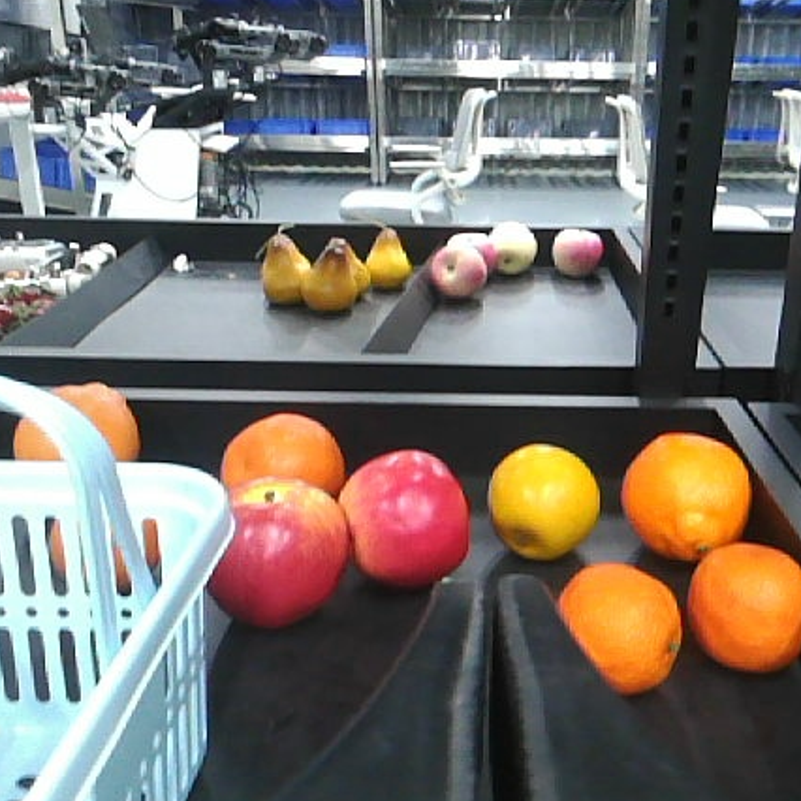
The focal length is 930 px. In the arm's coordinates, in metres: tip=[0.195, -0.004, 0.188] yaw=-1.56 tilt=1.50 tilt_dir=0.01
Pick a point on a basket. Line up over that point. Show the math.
Basket: at (78, 480)
Where the gripper would land: below the image
Offset right in the image ≈ -0.138 m
Offset up in the image ≈ 0.186 m
Image right, in the arm's axes = (cos(yaw), sin(yaw)) = (cos(-1.56), sin(-1.56)) = (0.011, -1.000)
Image up, in the arm's axes = (-sin(yaw), cos(yaw)) = (1.000, 0.011)
Move = offset right * image right + offset up * image up = -0.138 * (0.011, -1.000) + 0.186 * (1.000, 0.011) = (0.184, 0.140) m
Target = tip + move = (0.195, -0.004) + (0.184, 0.140) = (0.379, 0.136) m
Length of the move = sqrt(0.184^2 + 0.140^2) = 0.231 m
Lined up to begin with (within 0.02 m)? 0.231 >= 0.02, so no
